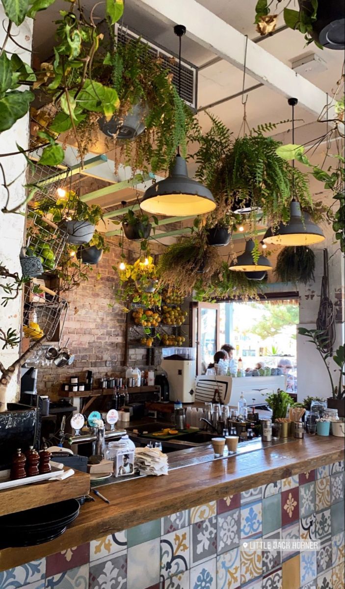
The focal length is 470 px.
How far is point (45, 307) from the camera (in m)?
2.27
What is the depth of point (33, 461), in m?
1.31
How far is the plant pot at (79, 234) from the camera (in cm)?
254.9
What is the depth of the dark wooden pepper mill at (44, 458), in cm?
134.8
